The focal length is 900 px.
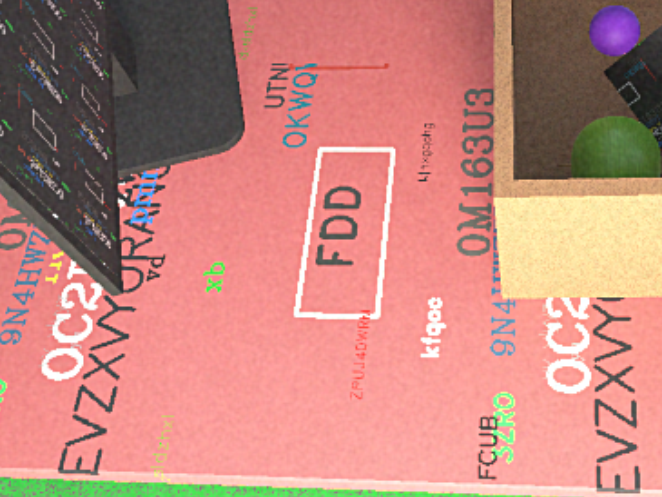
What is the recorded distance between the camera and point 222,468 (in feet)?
2.278

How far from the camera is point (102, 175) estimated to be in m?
0.672

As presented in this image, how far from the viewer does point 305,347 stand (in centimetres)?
72.1

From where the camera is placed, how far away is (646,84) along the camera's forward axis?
2.210ft

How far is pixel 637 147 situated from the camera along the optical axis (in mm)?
650

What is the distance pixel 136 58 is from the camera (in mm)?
864
